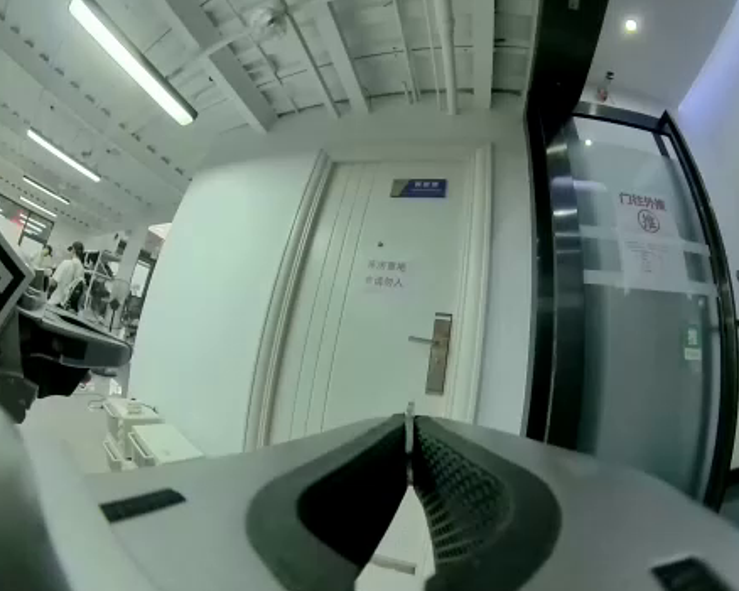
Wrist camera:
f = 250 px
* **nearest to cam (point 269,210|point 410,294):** Point 410,294
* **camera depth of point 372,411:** 102 cm
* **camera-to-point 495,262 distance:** 103 cm
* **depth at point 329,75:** 151 cm
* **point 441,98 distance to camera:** 146 cm
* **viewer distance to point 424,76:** 142 cm
